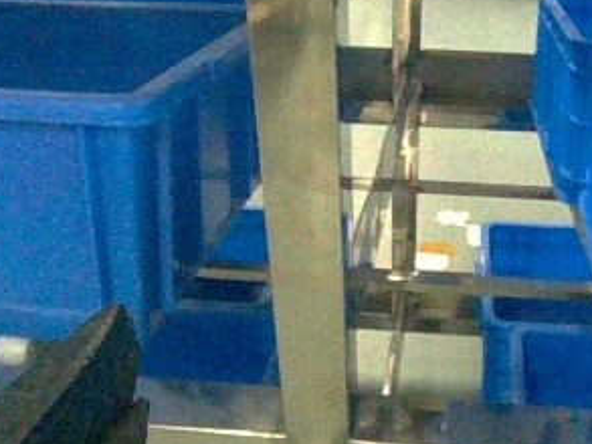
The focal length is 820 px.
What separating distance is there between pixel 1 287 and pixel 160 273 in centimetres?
9.9

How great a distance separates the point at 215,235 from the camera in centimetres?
65.9

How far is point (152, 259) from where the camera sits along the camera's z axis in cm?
54.7

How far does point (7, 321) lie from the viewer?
0.566 metres

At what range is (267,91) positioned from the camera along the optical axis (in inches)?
14.33

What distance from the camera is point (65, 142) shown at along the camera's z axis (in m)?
0.493

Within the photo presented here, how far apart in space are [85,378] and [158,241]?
1.517 ft

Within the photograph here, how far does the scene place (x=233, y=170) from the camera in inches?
27.27

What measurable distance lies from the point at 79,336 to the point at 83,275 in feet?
1.460

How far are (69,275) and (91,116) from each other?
4.63 inches

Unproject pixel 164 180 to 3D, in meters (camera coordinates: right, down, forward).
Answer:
(-0.082, -0.027, 0.535)

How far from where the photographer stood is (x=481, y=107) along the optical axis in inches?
45.80

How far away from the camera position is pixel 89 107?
18.48 inches

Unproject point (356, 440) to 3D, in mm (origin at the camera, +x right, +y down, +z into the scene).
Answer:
(36, 128, 490)

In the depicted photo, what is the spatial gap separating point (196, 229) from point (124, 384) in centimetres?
50.4

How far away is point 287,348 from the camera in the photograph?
451mm

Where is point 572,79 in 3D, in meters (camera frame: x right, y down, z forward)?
(0.252, -0.130, 0.715)

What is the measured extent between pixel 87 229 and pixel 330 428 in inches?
7.43
